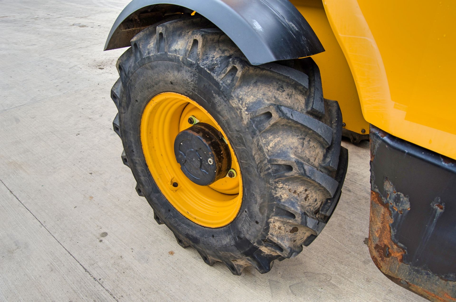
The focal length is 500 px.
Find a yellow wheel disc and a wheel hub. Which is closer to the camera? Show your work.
Yellow wheel disc: pixel (169, 170), depth ≈ 235.8 cm
Wheel hub: pixel (202, 154), depth ≈ 205.8 cm
Depths: 205.8 < 235.8
Answer: wheel hub
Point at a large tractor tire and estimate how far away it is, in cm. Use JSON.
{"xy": [228, 144], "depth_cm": 201.2}
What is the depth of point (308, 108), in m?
1.749
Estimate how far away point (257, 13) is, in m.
1.666
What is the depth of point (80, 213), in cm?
261.2
